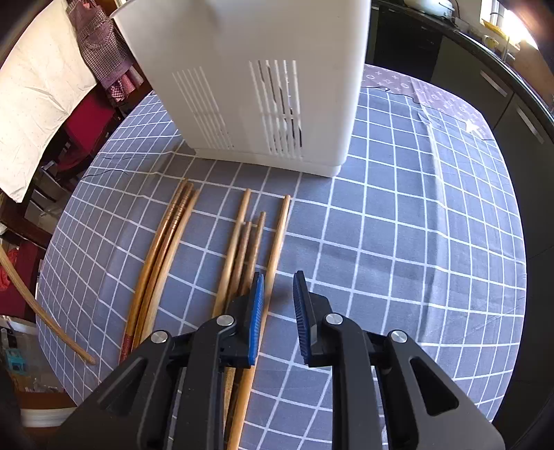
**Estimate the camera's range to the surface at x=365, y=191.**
approx. 15.2 cm

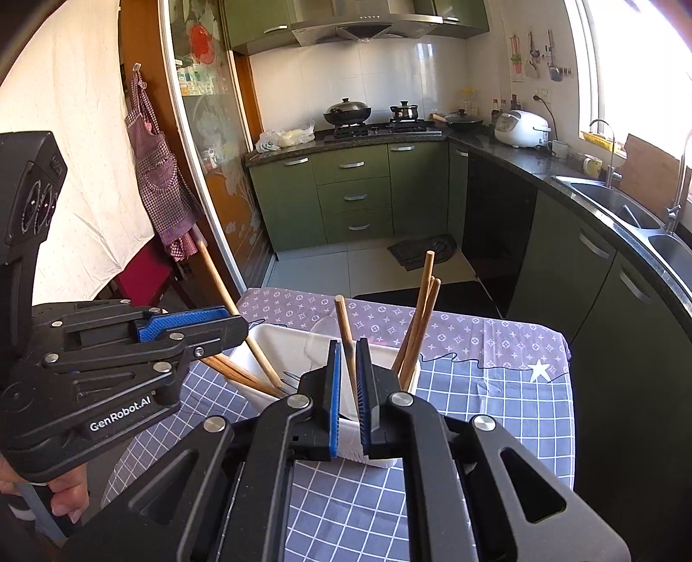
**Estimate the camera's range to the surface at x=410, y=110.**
approx. 148.7 cm

